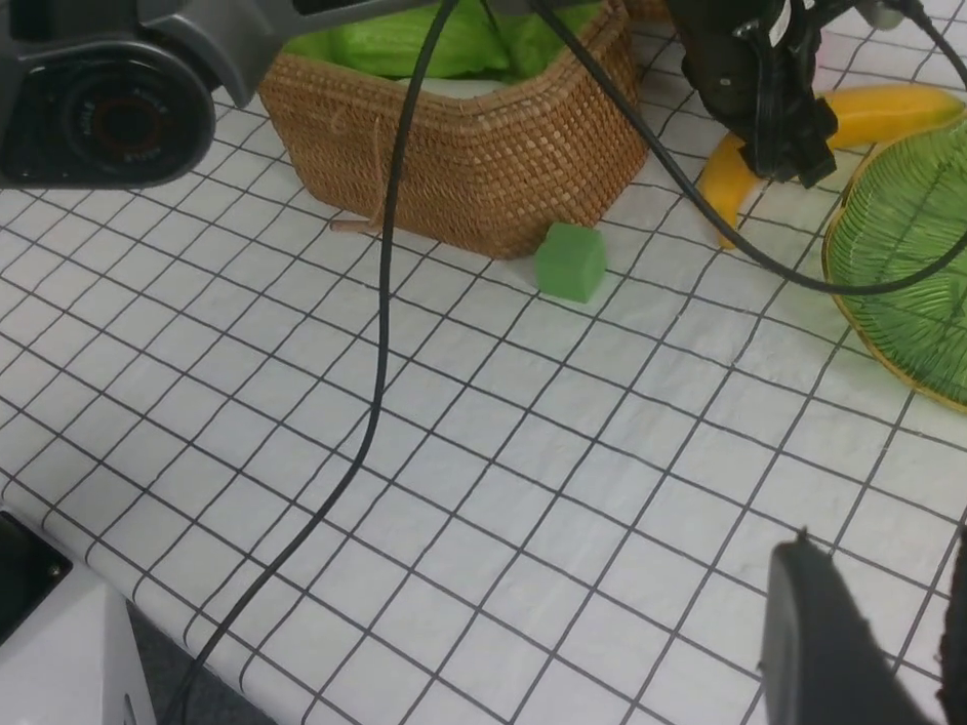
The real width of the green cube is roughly 4.8 centimeters.
